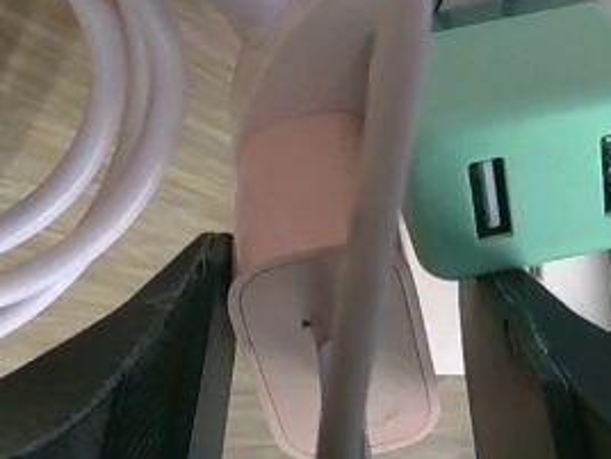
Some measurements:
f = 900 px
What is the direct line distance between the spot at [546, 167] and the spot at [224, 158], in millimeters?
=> I get 172 mm.
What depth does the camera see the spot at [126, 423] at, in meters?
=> 0.082 m.
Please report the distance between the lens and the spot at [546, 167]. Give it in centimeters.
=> Estimated at 11.5 cm.
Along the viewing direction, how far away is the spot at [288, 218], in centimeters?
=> Its depth is about 13.4 cm.
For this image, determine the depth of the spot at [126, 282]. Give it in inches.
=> 10.6 in from the camera.
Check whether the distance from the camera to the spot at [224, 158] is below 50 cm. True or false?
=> true
